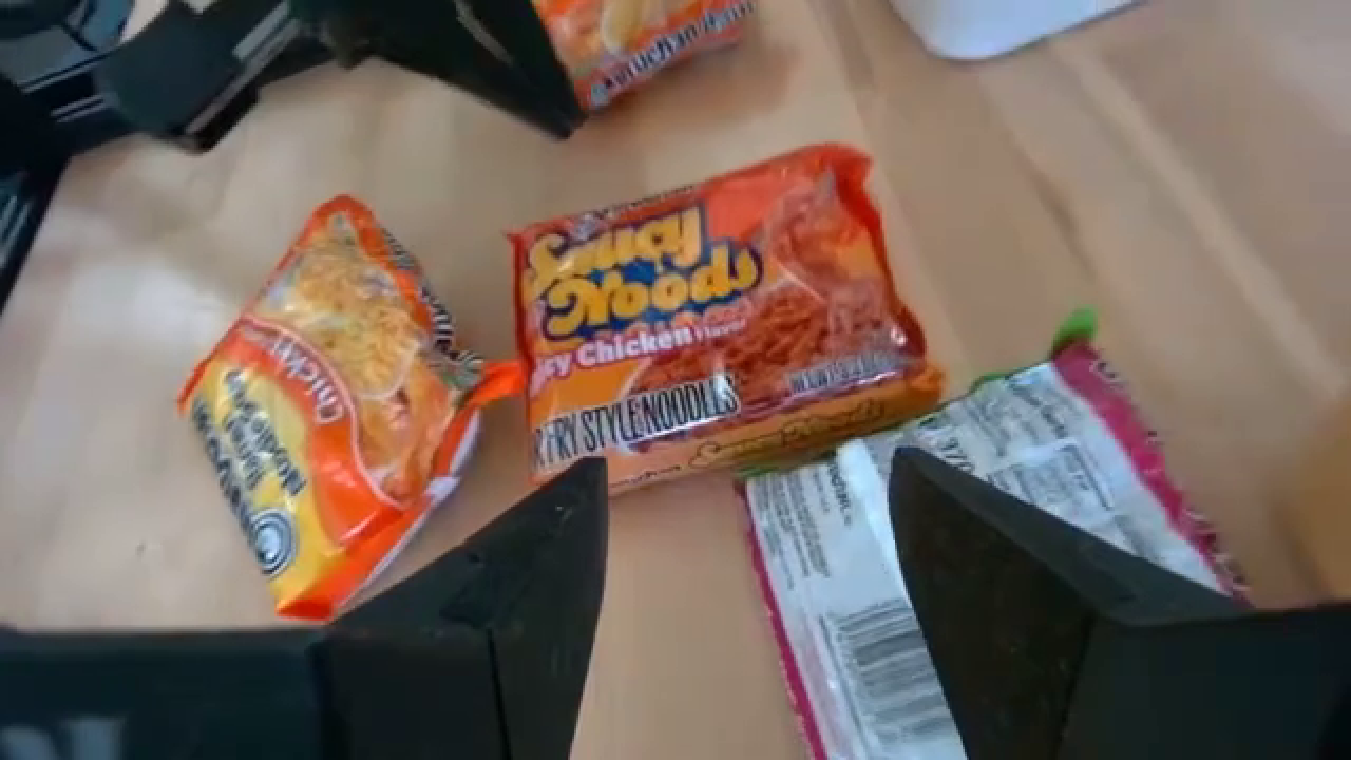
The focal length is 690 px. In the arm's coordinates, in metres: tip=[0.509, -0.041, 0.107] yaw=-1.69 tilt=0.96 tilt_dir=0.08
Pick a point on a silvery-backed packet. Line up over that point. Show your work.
Silvery-backed packet: pixel (830, 571)
Spot straight below the gripper: (798, 616)
Gap right in the image ~ 0.009 m
Gap up in the image ~ 0.010 m
Image right, in the arm's axes = (cos(yaw), sin(yaw)) = (cos(-1.69), sin(-1.69)) = (-0.119, -0.993)
Image up, in the arm's axes = (-sin(yaw), cos(yaw)) = (0.993, -0.119)
Move = gap right * image right + gap up * image up = 0.009 * (-0.119, -0.993) + 0.010 * (0.993, -0.119) = (0.009, -0.010) m
Goal = tip + move = (0.509, -0.041) + (0.009, -0.010) = (0.518, -0.051) m
Length of the move = sqrt(0.009**2 + (-0.010)**2) = 0.013 m
Lined up before the move (within 0.02 m)? 0.013 < 0.02, so yes
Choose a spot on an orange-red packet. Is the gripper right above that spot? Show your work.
Orange-red packet: pixel (718, 307)
Spot straight below the gripper: (798, 616)
Gap right in the image ~ -0.015 m
Gap up in the image ~ 0.093 m
Image right, in the arm's axes = (cos(yaw), sin(yaw)) = (cos(-1.69), sin(-1.69)) = (-0.119, -0.993)
Image up, in the arm's axes = (-sin(yaw), cos(yaw)) = (0.993, -0.119)
Move = gap right * image right + gap up * image up = -0.015 * (-0.119, -0.993) + 0.093 * (0.993, -0.119) = (0.094, 0.004) m
Goal = tip + move = (0.509, -0.041) + (0.094, 0.004) = (0.603, -0.037) m
Length of the move = sqrt(0.094**2 + 0.004**2) = 0.094 m
Lined up (within 0.02 m)? 0.094 >= 0.02, so no
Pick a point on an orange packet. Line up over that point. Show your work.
Orange packet: pixel (336, 423)
Spot straight below the gripper: (798, 616)
Gap right in the image ~ -0.150 m
Gap up in the image ~ 0.071 m
Image right, in the arm's axes = (cos(yaw), sin(yaw)) = (cos(-1.69), sin(-1.69)) = (-0.119, -0.993)
Image up, in the arm's axes = (-sin(yaw), cos(yaw)) = (0.993, -0.119)
Move = gap right * image right + gap up * image up = -0.150 * (-0.119, -0.993) + 0.071 * (0.993, -0.119) = (0.088, 0.141) m
Goal = tip + move = (0.509, -0.041) + (0.088, 0.141) = (0.597, 0.100) m
Length of the move = sqrt(0.088**2 + 0.141**2) = 0.166 m
Lined up before the move (within 0.02 m)? 0.166 >= 0.02, so no
